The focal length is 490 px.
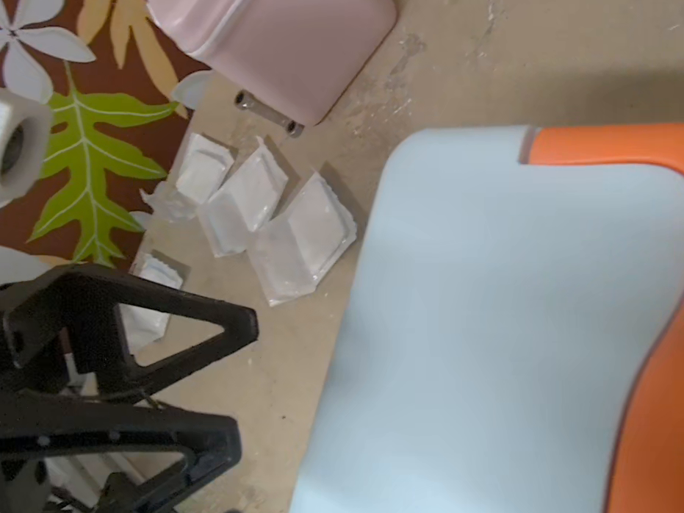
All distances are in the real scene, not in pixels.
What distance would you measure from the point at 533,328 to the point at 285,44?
378mm

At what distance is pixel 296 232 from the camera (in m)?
0.498

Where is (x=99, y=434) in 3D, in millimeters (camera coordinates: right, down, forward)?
(-64, 46, 156)

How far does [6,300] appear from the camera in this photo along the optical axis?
220mm

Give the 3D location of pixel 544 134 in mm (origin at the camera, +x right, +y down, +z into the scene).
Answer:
(75, -42, 171)

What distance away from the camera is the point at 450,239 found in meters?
0.187

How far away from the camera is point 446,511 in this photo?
6.27 inches

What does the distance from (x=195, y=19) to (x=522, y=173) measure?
13.31 inches

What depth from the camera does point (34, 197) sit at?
0.687 meters

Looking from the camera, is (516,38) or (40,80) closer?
(516,38)

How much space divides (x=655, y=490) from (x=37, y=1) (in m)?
0.752

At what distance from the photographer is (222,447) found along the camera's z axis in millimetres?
167

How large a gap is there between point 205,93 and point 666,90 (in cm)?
57.7

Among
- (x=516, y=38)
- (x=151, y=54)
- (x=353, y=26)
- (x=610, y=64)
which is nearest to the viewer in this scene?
(x=610, y=64)

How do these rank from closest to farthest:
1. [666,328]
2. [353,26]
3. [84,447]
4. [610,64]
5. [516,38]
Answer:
[666,328], [84,447], [610,64], [516,38], [353,26]

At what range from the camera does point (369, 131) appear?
0.472 metres

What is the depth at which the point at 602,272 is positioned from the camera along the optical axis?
142 mm

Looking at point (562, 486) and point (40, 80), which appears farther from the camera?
point (40, 80)

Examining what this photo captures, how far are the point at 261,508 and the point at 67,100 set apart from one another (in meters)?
0.515

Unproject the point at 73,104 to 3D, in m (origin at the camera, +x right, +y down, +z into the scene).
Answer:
(-0.312, -0.172, 0.694)

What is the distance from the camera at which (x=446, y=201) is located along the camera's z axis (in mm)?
194

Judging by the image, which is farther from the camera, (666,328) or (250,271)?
(250,271)

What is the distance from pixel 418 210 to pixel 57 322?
6.19 inches
